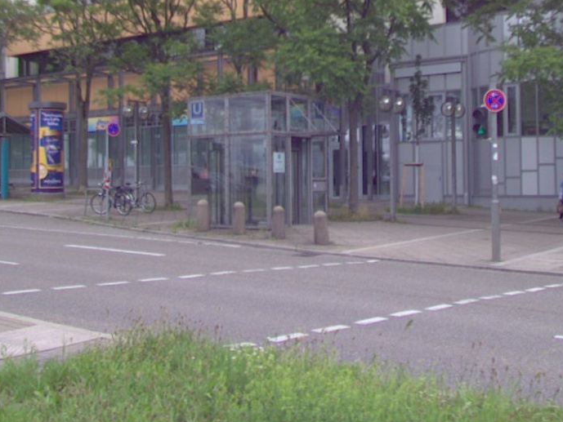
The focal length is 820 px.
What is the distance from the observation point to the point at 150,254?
16.2 metres

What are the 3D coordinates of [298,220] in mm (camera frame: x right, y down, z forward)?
(486, 241, 22511)

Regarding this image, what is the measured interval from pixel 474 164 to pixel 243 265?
66.4 ft

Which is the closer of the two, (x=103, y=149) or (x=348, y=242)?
(x=348, y=242)

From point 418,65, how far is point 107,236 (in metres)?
17.2

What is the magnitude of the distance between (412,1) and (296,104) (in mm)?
4337

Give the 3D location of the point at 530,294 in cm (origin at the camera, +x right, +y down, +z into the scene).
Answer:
(336, 109, 1102)

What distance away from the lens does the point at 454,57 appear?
32888 mm

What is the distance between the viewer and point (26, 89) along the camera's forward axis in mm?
49819

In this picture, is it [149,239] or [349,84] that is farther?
[349,84]

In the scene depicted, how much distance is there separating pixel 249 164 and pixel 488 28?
12.5 metres

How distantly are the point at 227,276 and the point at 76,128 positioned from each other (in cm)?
3304

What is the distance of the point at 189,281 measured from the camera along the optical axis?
38.4ft

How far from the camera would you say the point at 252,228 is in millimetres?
21012

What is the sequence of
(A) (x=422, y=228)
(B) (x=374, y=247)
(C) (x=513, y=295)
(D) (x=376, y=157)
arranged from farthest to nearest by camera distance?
(D) (x=376, y=157) > (A) (x=422, y=228) > (B) (x=374, y=247) > (C) (x=513, y=295)

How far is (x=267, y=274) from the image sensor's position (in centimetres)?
1282

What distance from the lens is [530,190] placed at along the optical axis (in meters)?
30.5

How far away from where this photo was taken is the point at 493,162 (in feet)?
103

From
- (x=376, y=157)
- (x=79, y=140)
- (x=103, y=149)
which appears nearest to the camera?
(x=376, y=157)

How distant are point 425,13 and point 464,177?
1064 centimetres

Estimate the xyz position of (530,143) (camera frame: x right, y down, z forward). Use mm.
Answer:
(9389, -2480, 30401)

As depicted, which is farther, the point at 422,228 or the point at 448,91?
the point at 448,91

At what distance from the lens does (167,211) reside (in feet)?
98.0
